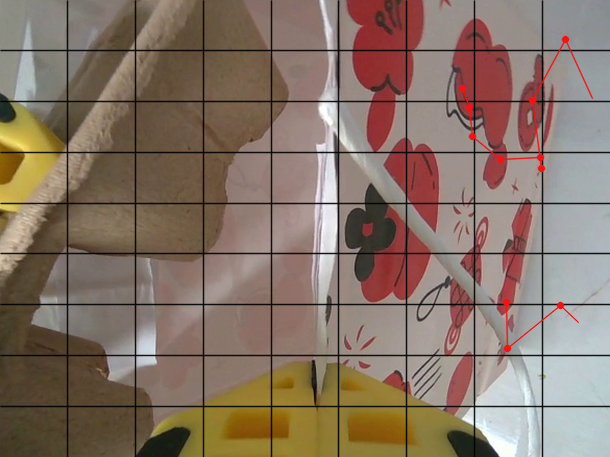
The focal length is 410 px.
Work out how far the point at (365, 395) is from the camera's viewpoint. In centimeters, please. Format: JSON {"estimate_cm": 7.4}
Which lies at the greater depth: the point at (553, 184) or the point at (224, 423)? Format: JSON {"estimate": "point at (553, 184)"}
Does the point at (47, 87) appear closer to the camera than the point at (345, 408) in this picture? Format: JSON {"estimate": false}
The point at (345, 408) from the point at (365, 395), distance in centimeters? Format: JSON {"estimate_cm": 0.6}
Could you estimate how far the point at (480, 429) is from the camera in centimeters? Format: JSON {"estimate_cm": 32.3}
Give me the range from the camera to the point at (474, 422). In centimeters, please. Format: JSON {"estimate_cm": 32.5}
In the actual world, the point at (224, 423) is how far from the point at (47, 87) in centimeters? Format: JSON {"estimate_cm": 36.1}
